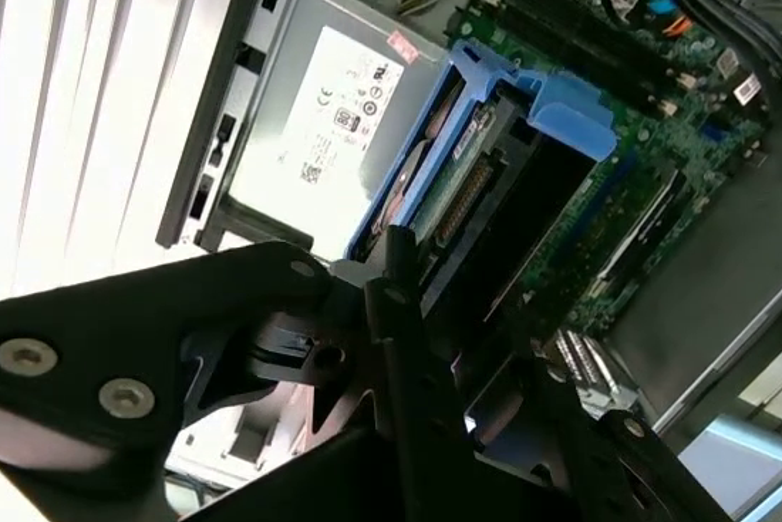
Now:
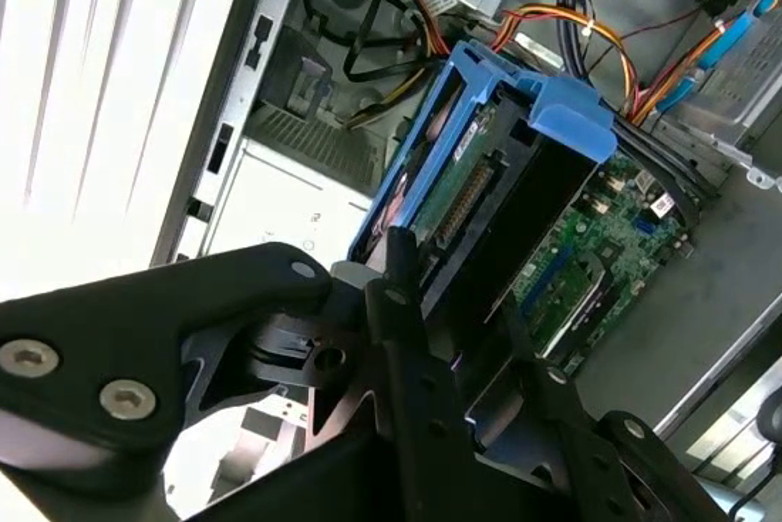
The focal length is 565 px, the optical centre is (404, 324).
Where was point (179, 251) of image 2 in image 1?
[226, 110]
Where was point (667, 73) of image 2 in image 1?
out of view
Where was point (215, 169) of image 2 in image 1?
[271, 6]
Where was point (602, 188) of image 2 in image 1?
[670, 86]
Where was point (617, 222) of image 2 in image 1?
[683, 129]
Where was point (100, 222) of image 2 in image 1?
[122, 132]
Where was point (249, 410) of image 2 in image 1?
hidden
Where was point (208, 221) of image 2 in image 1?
[260, 72]
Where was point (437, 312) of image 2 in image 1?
moved
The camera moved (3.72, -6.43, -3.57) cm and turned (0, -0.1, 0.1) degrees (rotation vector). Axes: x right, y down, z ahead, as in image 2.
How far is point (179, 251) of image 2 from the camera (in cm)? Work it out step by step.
Same point in image 1: (226, 110)
Lens distortion: small
Without the rotation = (226, 110) rotated by (0, 0.1, -0.1) degrees = (227, 110)
Shift in y = 110 − 251 = -141 px
Pixels from centre = 110 − 324 = -214 px
Depth = (focal length × move down − pixels from centre × move ahead) ÷ shift = (565 × (-6.43) − (-214) × (-3.57)) ÷ (-141) = (-3632.95 − 763.98) ÷ (-141) = -4396.93 ÷ (-141) = 31.2 cm
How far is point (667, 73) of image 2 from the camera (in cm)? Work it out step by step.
Same point in image 1: out of view, so can't triangulate
Estimated depth ≈ 35.5 cm
